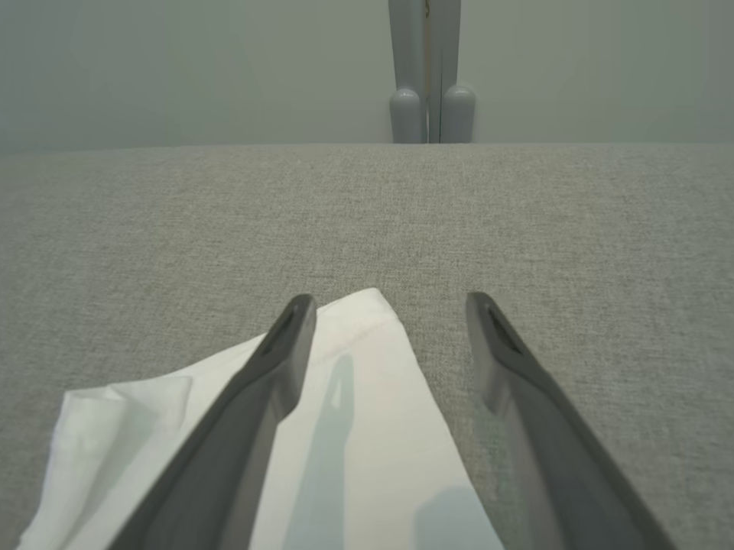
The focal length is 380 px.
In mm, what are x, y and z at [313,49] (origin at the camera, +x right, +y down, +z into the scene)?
(-60, -259, 430)

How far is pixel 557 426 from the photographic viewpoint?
0.067 meters

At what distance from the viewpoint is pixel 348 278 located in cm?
16.4

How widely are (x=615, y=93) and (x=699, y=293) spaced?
1.248ft

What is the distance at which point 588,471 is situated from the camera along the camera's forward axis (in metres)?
0.060

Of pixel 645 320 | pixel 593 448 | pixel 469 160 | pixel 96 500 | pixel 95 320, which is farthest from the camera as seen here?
pixel 469 160

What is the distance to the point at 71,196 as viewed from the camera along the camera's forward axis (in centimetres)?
23.1

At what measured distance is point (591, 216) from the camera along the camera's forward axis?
17.0 cm

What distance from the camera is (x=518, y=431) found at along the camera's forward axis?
0.072m

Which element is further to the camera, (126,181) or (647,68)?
(647,68)

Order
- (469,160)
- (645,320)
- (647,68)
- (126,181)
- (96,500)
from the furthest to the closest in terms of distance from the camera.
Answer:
(647,68)
(126,181)
(469,160)
(645,320)
(96,500)

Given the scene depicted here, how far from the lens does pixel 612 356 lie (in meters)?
0.130

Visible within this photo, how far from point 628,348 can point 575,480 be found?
0.308ft

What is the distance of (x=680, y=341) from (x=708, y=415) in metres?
0.026

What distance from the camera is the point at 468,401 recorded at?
127 mm

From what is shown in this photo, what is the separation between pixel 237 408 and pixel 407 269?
0.105m

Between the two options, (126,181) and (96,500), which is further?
(126,181)

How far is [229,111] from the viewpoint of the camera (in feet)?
1.687

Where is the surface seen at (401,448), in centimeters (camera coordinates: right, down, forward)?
(1.1, 5.6, 12.1)

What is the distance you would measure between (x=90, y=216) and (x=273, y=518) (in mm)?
195

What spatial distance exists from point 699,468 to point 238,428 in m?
0.133

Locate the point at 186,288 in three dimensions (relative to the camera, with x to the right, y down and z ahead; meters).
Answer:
(-0.081, 0.006, 0.171)

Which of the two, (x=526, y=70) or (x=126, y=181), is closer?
(x=126, y=181)
